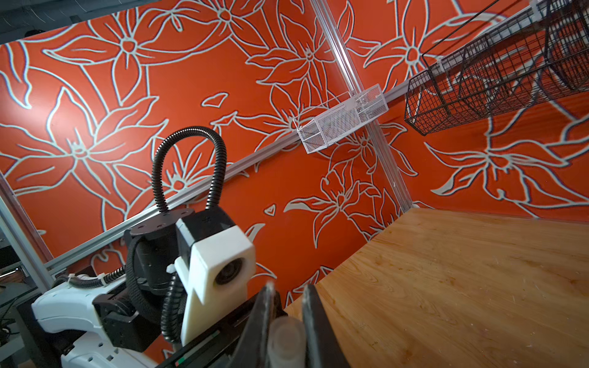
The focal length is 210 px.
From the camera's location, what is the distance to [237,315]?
0.157 meters

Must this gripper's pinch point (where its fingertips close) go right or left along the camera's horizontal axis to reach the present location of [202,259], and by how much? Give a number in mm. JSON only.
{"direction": "left", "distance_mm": 43}

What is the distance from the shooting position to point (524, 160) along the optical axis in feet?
1.527

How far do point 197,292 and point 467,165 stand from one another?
722 millimetres

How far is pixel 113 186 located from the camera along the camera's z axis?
0.552m

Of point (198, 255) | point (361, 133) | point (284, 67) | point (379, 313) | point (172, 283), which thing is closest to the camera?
point (198, 255)

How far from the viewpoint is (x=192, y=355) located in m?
0.133

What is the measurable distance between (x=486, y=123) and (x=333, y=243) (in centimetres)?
52.1

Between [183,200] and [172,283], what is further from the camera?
[183,200]

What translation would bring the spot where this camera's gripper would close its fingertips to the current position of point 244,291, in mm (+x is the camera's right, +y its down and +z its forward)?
(-32, 31, 63)

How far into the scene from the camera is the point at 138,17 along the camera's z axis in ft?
1.941

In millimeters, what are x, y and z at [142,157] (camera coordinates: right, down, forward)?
(-404, -53, 576)

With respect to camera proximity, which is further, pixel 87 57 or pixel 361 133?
pixel 361 133

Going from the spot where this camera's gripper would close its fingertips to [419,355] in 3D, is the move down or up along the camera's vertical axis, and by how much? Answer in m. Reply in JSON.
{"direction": "down", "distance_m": 0.224}

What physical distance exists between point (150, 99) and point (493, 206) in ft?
3.249

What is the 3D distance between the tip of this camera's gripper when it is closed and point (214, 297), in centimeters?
4.7

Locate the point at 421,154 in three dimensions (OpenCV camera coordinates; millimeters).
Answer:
(442, -74, 681)

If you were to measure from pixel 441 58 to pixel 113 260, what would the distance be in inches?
38.13

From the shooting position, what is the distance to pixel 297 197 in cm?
70.1

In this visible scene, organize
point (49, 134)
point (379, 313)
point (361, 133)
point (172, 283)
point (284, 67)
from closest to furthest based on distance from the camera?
1. point (172, 283)
2. point (379, 313)
3. point (49, 134)
4. point (284, 67)
5. point (361, 133)

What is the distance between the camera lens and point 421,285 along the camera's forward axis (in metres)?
0.457

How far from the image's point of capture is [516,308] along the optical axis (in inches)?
13.17

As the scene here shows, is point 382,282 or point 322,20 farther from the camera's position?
point 322,20

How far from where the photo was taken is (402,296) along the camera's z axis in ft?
1.495

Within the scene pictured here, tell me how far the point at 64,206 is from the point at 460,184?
108.1 cm

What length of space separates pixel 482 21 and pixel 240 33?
2.053 ft

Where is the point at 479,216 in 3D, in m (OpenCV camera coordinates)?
(0.520, 0.099, 0.558)
